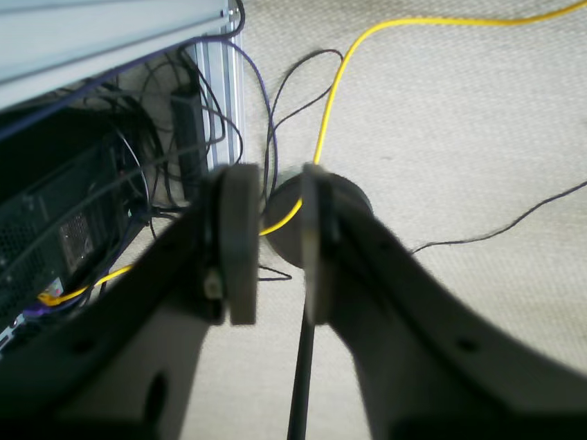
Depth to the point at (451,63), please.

56.6 centimeters.

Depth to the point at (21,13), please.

18.1 centimeters.

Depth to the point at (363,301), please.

8.2 centimeters.

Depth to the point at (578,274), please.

74.4 centimeters.

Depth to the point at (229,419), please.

120.4 centimeters.

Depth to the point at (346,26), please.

55.3 centimeters.

